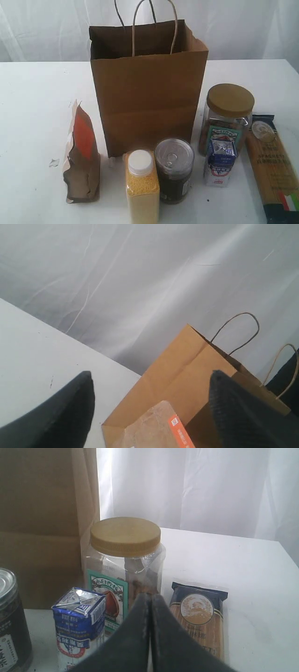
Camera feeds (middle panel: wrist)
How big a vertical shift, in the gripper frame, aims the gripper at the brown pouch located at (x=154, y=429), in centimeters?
Offset is 16.0 cm down.
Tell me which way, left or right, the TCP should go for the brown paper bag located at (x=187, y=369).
Right, as far as I can tell.
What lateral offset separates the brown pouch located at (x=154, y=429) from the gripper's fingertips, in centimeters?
0.6 cm right, roughly.
